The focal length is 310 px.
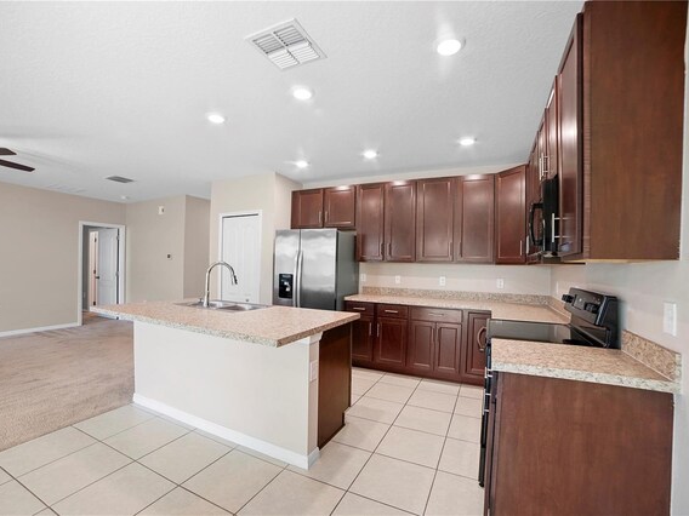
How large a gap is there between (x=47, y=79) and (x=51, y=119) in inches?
33.7

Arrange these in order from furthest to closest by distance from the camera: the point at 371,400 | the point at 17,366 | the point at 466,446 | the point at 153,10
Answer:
the point at 17,366
the point at 371,400
the point at 466,446
the point at 153,10

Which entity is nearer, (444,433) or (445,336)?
(444,433)

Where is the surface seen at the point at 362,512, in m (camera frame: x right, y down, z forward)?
(0.09, 1.36, 1.66)

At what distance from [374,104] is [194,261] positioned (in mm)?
5161

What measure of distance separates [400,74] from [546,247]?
4.59 feet

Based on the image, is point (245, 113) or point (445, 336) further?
point (445, 336)

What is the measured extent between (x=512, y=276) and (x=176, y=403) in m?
3.77

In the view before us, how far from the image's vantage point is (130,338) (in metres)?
5.11

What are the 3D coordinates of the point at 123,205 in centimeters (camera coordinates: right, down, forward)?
(-492, -117, 689)

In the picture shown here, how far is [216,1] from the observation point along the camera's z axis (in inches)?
58.5

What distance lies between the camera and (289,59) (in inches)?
74.9

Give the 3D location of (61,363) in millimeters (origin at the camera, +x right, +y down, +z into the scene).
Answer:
(-3560, 1334, 3882)

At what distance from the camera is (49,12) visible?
5.13 feet

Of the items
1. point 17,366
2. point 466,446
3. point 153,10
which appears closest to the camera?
point 153,10

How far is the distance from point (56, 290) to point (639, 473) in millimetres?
7968

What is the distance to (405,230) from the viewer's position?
158 inches

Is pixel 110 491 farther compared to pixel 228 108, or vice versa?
pixel 228 108

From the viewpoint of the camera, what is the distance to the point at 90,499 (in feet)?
5.55

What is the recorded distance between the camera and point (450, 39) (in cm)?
171

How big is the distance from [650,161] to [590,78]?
15.4 inches

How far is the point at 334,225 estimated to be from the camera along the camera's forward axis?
4393 millimetres

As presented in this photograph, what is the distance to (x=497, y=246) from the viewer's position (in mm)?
3540
